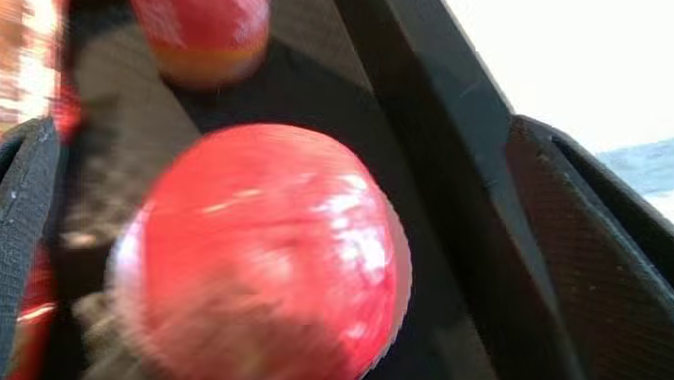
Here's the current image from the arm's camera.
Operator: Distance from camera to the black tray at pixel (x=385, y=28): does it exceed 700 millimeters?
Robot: Nope
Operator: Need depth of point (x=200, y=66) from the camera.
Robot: Roughly 283 millimeters from the viewpoint.
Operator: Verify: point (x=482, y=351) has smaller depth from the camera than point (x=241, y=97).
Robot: Yep
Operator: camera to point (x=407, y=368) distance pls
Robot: Roughly 223 millimeters.
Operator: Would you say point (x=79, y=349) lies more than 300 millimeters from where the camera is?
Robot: Nope
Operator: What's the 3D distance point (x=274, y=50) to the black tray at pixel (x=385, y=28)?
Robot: Straight line: 60 millimeters.
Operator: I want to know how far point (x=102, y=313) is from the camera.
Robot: It's about 222 millimeters away.
